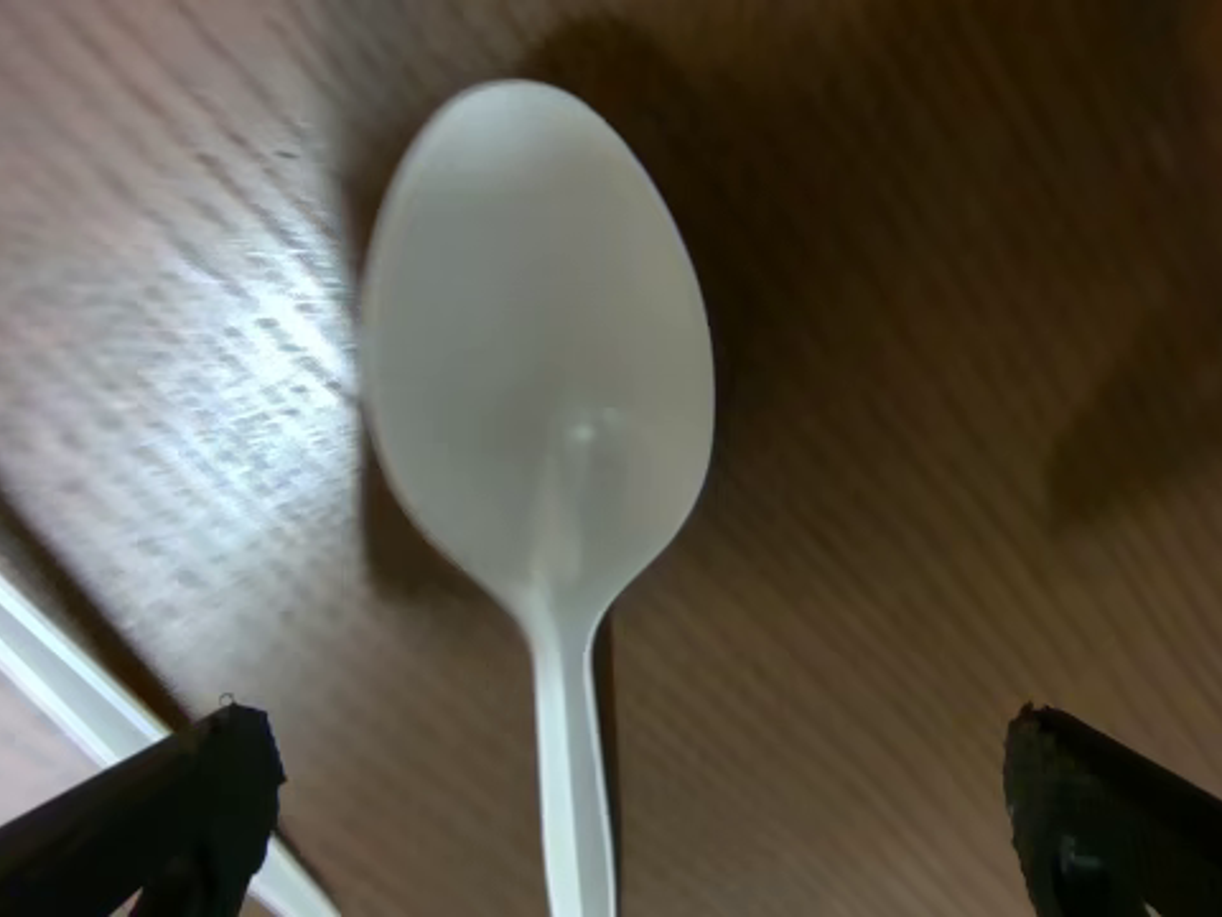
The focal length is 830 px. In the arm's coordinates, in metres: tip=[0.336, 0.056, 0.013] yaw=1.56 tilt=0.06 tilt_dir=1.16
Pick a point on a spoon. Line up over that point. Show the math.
Spoon: at (538, 340)
Going straight down, the gripper lands at: (616, 613)
Offset right in the image: about -0.009 m
Offset up in the image: about 0.043 m
Image right, in the arm's axes = (cos(yaw), sin(yaw)) = (cos(1.56), sin(1.56)) = (0.011, 1.000)
Image up, in the arm's axes = (-sin(yaw), cos(yaw)) = (-1.000, 0.011)
Move = offset right * image right + offset up * image up = -0.009 * (0.011, 1.000) + 0.043 * (-1.000, 0.011) = (-0.043, -0.009) m
Target = tip + move = (0.336, 0.056) + (-0.043, -0.009) = (0.293, 0.047) m
Distance to move = sqrt((-0.043)^2 + (-0.009)^2) = 0.044 m
Lined up before the move (within 0.02 m)? 0.044 >= 0.02, so no
